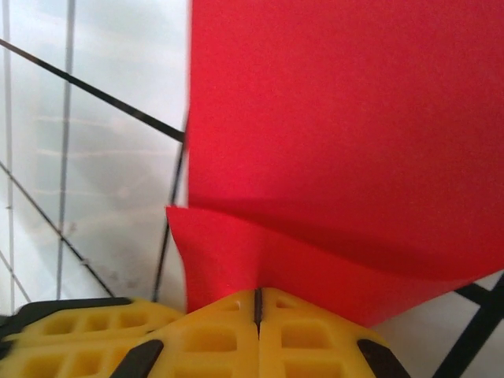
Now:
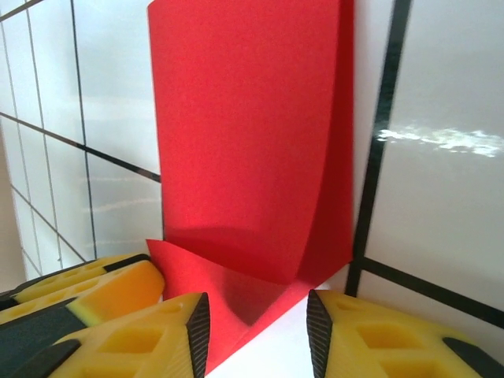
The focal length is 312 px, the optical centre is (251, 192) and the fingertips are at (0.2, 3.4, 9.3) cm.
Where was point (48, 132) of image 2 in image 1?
[14, 50]
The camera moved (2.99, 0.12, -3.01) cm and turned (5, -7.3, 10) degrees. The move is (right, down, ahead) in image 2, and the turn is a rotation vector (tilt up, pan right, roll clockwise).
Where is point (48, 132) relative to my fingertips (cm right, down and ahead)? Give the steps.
In image 1: (14, 50)
Lens distortion: small
Corrected for the turn = (14, 50) rotated by (-5, 7.3, -10) degrees = (61, 127)
Disparity in x = 61 - 48 = 13 px
Pixels from centre = 61 - 251 = -190 px
Depth = (focal length * move right - pixels from centre * move ahead) / disparity = (312 * 2.99 - (-190) * (-3.01)) / 13 = (932.88 - 571.9) / 13 = 360.98 / 13 = 27.8 cm
Right of the camera: about -18.3 cm
Down from the camera: about -5.4 cm
Offset = (right, down, depth) - fingertips = (-18.3, -5.4, 27.8) - (0.2, 3.4, 9.3) = (-18.5, -8.8, 18.5) cm
Would closing now pinch that exact spot? no
